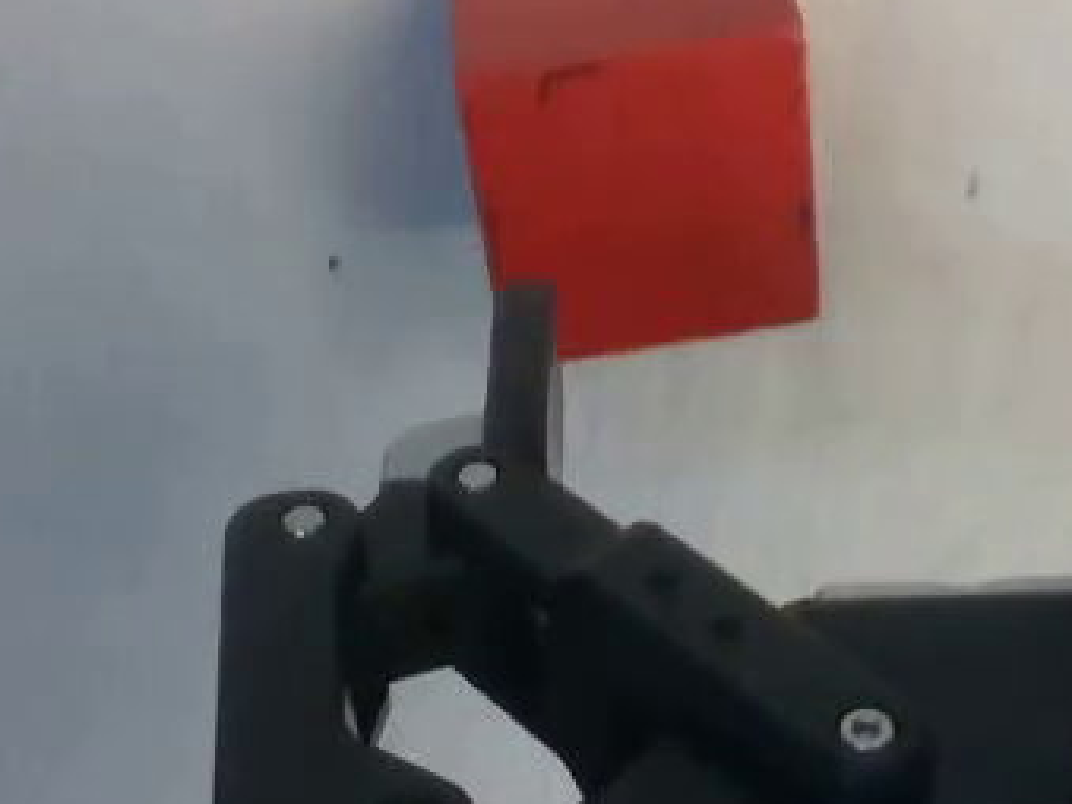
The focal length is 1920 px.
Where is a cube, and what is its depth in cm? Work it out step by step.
Location: (630, 125)
Opposite edges: (470, 158), (808, 109)
Apparent span = √((808 − 470)² + (158 − 109)²) = 342 px
Real span ≈ 4.8 cm
Depth = focal length × real span ÷ apparent span = 1920 × 4.8 ÷ 342 = 26.9 cm
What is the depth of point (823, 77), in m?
0.327
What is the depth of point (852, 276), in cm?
34.9
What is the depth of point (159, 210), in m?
0.329
